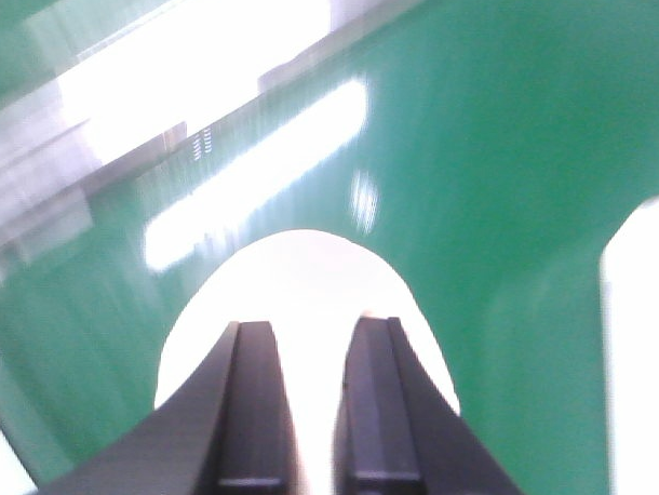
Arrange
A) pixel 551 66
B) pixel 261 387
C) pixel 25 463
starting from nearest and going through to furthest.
pixel 261 387
pixel 25 463
pixel 551 66

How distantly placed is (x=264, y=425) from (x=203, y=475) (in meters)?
0.017

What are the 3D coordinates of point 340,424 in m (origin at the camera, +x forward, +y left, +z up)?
(0.094, -0.002, -0.030)

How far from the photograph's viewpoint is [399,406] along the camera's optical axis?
0.287 feet

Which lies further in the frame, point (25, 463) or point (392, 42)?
point (392, 42)

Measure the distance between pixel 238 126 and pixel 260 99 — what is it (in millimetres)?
23

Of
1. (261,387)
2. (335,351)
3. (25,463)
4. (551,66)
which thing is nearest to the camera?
(261,387)

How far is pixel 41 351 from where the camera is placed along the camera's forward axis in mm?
307

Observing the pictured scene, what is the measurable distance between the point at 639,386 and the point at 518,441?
0.282 ft

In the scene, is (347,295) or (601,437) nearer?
(347,295)

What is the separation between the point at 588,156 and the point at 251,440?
328mm

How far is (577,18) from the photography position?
1.209 ft

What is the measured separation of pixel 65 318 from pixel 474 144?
26.8 centimetres

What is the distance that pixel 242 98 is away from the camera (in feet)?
1.155

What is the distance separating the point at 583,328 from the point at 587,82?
0.159 meters

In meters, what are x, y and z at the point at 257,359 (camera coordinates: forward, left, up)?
(0.098, 0.013, -0.020)

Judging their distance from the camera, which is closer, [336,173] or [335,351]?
[335,351]

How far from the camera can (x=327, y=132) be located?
352mm

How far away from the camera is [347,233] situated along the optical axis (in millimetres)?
320

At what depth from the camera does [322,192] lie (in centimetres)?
33.5

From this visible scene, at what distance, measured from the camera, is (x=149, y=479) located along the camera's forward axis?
0.066m

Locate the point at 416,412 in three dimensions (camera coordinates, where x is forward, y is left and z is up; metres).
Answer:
(0.086, -0.014, -0.026)

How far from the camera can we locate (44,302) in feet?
1.029
